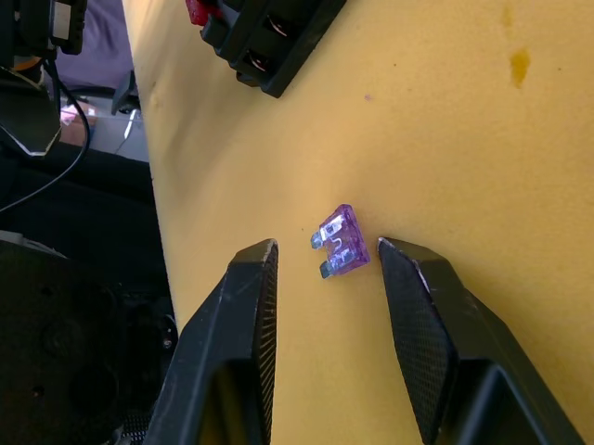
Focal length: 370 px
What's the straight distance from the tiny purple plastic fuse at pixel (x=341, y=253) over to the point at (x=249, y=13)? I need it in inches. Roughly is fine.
About 3 in apart.
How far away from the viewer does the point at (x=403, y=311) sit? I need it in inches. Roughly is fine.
Approximately 3 in.
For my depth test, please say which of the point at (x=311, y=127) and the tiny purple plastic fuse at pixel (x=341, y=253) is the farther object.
The point at (x=311, y=127) is more distant.
